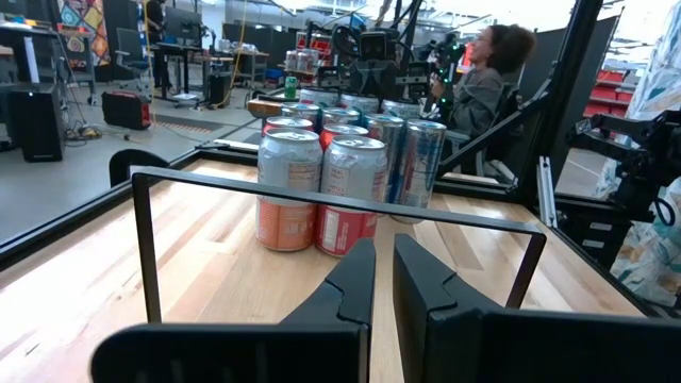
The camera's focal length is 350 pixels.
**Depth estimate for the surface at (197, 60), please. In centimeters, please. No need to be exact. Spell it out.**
five hundred two centimetres

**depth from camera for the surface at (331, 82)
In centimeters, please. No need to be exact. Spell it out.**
fifty-six centimetres

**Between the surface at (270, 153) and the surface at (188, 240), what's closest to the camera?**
the surface at (270, 153)

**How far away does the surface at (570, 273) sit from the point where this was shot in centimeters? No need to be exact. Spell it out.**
fifty centimetres

